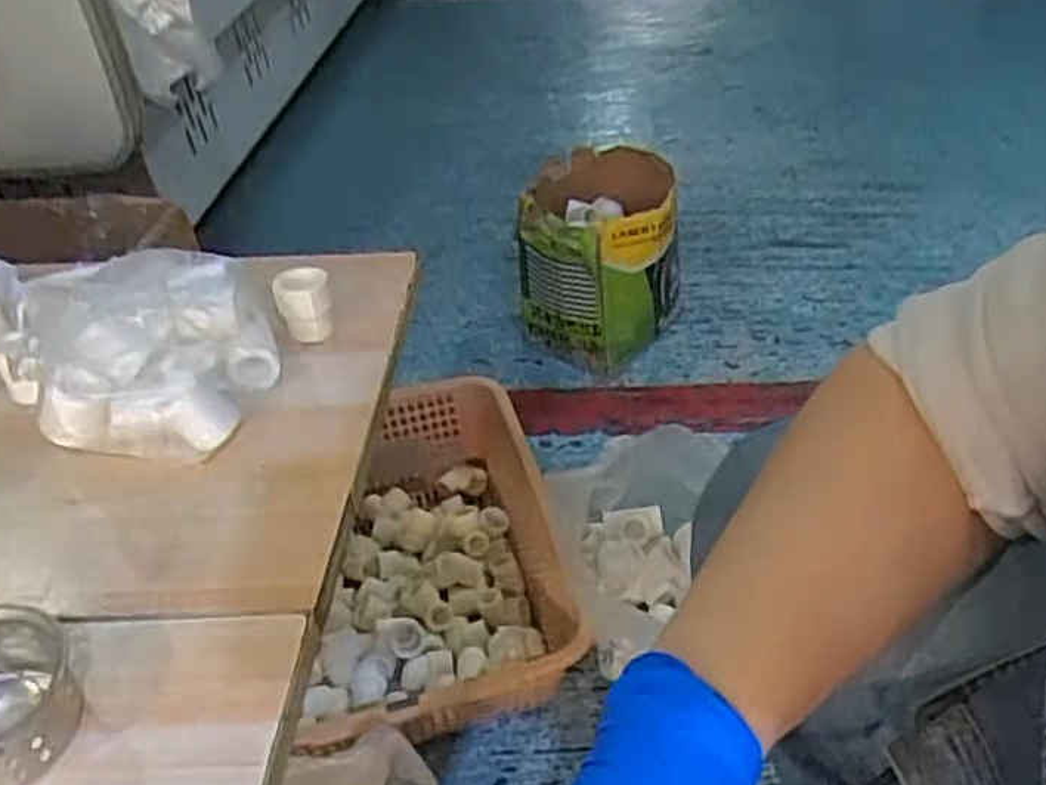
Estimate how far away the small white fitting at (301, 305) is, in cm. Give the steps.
Edge pixels: (302, 265), (302, 344)
True size ≈ 5.1 cm
Size in the image = 344 - 265 = 79 px
Focal length ≈ 920 px
Depth = focal length × true size / size in the image = 920 × 5.1 / 79 = 59.4 cm
